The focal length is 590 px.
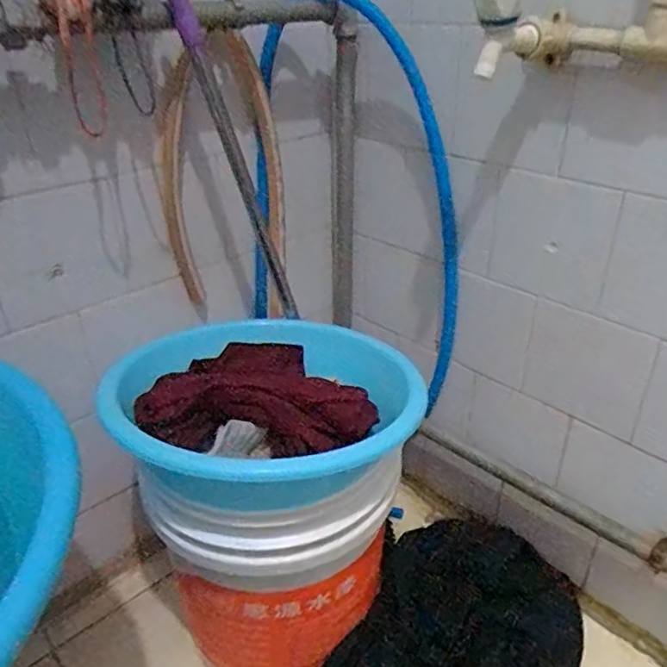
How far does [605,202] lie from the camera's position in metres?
0.640

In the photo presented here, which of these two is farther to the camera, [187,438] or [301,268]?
[301,268]

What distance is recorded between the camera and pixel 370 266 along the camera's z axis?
0.918 metres

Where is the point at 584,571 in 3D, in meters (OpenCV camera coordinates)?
(0.367, 0.348, 0.863)

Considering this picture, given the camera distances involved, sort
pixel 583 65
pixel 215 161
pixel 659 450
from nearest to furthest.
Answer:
pixel 583 65
pixel 659 450
pixel 215 161

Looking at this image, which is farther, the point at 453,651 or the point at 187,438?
the point at 453,651

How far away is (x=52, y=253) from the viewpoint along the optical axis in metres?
0.663

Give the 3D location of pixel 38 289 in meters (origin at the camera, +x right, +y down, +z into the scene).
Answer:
(-0.338, -0.050, 0.675)

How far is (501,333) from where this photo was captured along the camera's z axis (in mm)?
804

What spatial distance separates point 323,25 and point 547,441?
63.1 cm

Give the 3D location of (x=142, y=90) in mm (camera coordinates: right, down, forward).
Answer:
(-205, -260, 633)

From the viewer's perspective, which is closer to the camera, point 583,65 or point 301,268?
point 583,65

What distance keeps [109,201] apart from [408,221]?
408 mm

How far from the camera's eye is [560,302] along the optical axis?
72.4 centimetres

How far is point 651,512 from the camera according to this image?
2.397 feet

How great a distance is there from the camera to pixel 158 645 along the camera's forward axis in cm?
84.3

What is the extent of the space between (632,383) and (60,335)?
2.258 ft

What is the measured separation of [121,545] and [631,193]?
0.831 m

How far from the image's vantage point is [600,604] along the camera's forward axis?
0.850m

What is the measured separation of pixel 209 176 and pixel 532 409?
21.20 inches

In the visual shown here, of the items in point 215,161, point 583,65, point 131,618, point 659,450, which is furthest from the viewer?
point 131,618

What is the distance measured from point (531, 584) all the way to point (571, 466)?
0.201m

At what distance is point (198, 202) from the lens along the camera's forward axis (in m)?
0.782
